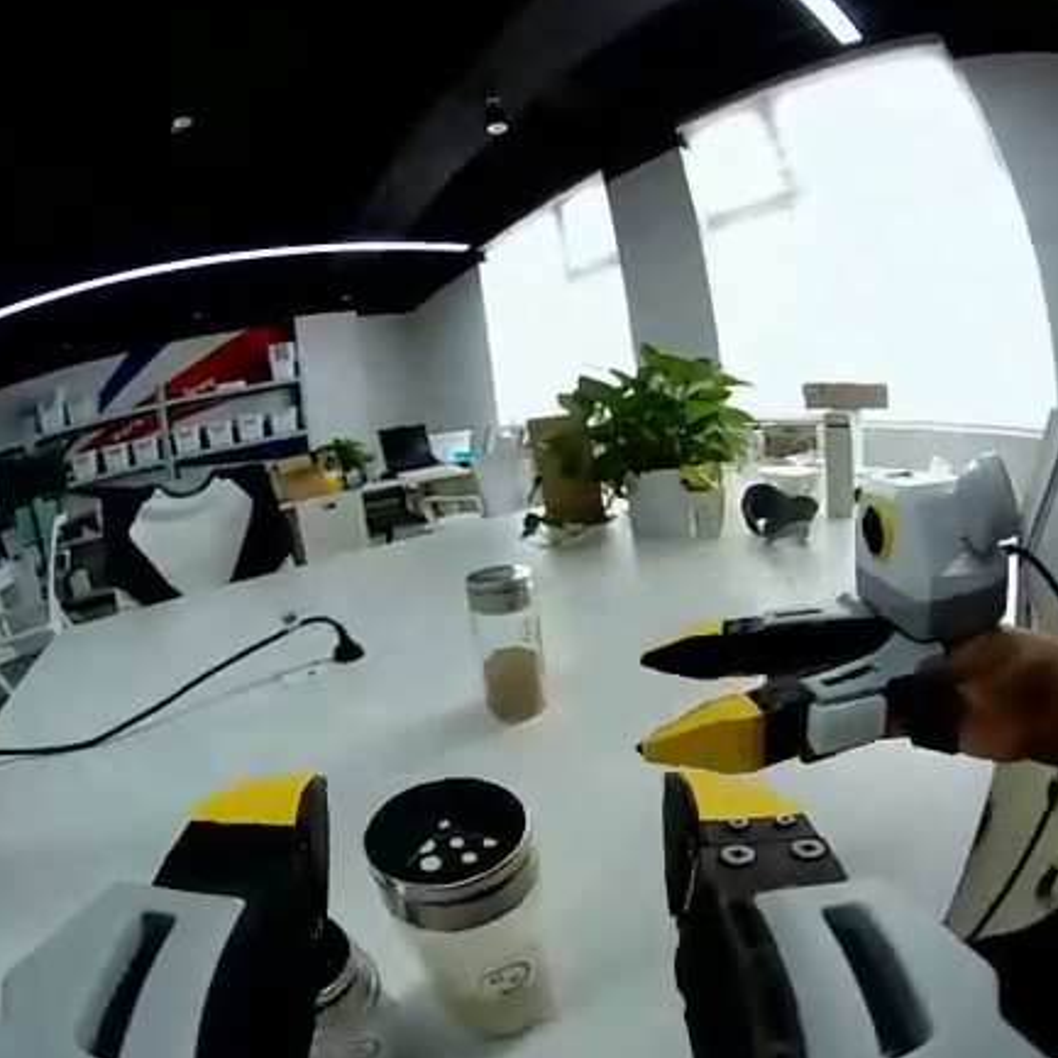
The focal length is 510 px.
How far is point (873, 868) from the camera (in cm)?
18.3
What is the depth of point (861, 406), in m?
1.364
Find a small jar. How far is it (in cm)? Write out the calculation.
Position in the image: (509, 641)
Edges: (478, 648), (541, 638)
Size in the image = sqrt((541 - 478)^2 + (648 - 638)^2) = 64 px
True size: about 5.1 cm
Depth = focal length * true size / size in the image = 510 * 5.1 / 64 = 40.6 cm
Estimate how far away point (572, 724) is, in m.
0.397
